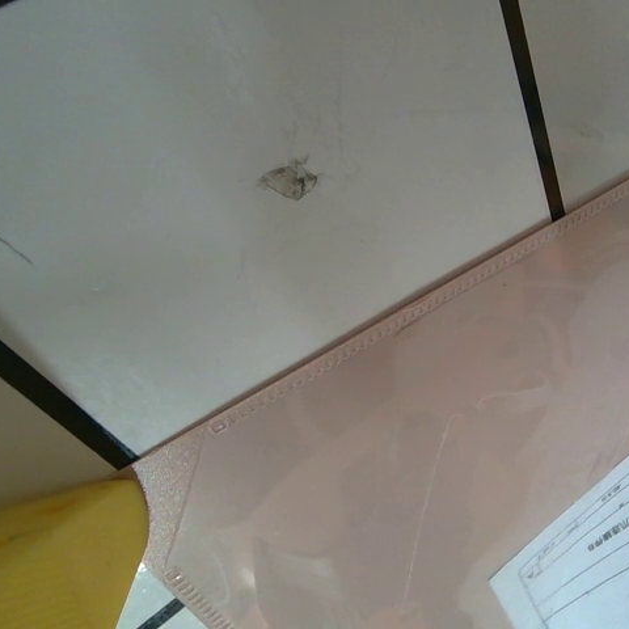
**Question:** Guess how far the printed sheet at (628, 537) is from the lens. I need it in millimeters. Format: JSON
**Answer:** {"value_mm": 206}

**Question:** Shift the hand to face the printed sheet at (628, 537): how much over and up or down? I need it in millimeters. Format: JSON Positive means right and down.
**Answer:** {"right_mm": 94, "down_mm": 98}

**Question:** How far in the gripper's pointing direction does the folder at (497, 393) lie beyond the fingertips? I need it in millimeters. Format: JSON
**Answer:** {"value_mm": 42}

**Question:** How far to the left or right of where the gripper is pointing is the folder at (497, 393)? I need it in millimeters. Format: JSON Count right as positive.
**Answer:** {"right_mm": 26}

